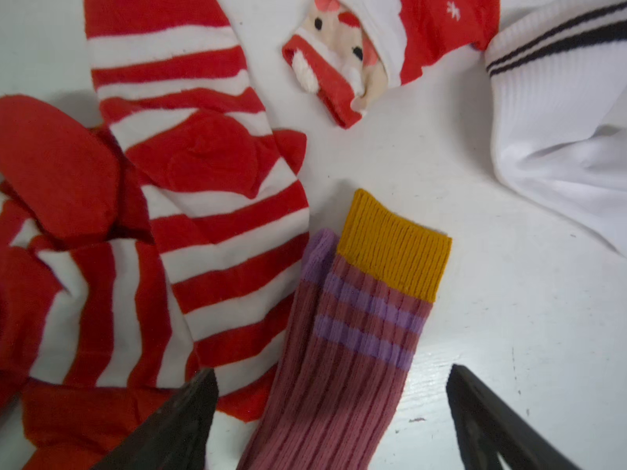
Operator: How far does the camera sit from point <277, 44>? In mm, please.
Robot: Depth: 176 millimetres.
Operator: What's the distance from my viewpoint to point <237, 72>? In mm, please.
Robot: The depth is 165 millimetres.
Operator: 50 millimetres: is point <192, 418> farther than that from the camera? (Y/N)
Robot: Y.
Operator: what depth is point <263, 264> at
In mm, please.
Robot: I'd estimate 139 millimetres.
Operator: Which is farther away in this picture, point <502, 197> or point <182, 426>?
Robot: That's point <502, 197>.
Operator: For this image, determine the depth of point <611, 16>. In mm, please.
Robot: That's 119 millimetres.
